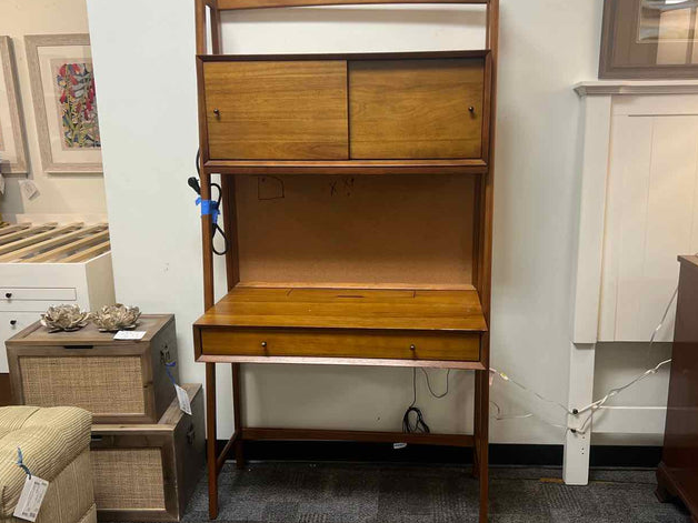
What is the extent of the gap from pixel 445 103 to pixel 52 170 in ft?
7.67

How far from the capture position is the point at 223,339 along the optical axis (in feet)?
5.90

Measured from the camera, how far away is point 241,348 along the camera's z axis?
1.80 m

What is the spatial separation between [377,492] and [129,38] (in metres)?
1.80

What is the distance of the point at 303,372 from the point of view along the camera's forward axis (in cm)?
232

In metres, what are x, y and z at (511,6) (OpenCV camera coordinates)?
(0.53, -0.83, 1.97)

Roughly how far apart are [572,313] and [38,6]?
2908 mm

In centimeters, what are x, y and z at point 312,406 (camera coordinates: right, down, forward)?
(-14, 56, 234)

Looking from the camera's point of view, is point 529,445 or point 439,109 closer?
point 439,109

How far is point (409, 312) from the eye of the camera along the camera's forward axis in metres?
1.85

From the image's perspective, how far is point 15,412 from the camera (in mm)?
1778

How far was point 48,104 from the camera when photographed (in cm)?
317

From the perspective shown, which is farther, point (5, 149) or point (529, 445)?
point (5, 149)

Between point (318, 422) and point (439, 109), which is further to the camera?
point (318, 422)

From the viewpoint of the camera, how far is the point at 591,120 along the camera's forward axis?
1.94 meters

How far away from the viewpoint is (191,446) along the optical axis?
86.0 inches

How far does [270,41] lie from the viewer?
2.08 meters

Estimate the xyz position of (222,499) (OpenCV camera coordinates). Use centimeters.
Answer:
(-45, 84, 215)

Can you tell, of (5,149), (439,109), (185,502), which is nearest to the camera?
(439,109)

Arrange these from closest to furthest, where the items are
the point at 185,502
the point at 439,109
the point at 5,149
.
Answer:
the point at 439,109, the point at 185,502, the point at 5,149

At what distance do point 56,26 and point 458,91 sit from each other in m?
2.34

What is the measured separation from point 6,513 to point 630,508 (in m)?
1.89

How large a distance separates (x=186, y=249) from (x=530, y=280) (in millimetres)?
1252
